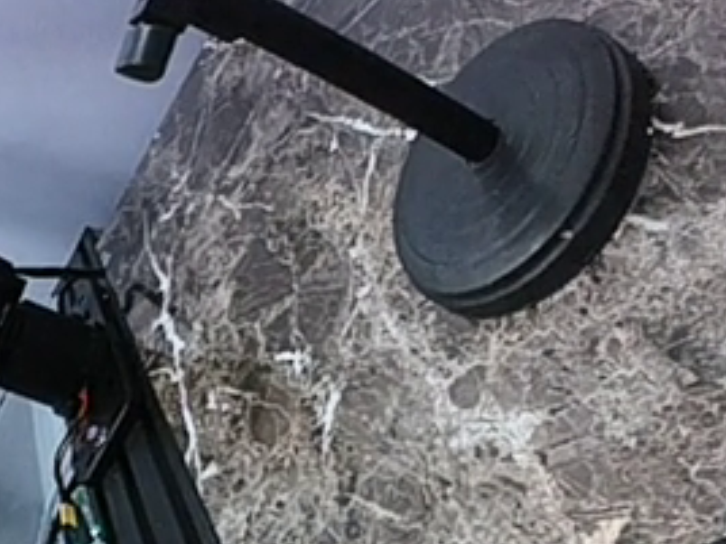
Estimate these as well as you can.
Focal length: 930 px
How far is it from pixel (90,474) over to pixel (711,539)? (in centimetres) 40.9
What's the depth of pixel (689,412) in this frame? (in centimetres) 23.4
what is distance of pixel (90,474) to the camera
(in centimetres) 53.0
